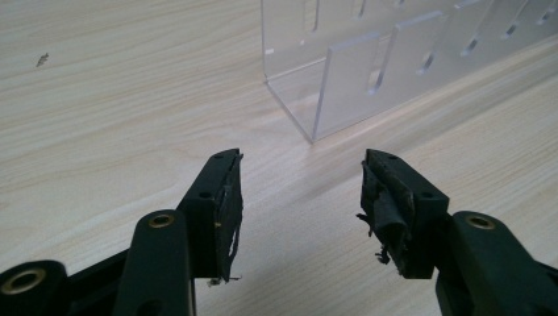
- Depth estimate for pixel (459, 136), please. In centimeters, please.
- approximately 18.9 centimeters
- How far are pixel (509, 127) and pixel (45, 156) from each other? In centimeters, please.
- approximately 30.5 centimeters
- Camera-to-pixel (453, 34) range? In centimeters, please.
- approximately 16.3 centimeters
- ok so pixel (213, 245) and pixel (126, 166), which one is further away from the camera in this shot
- pixel (126, 166)
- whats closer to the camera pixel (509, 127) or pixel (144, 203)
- pixel (144, 203)
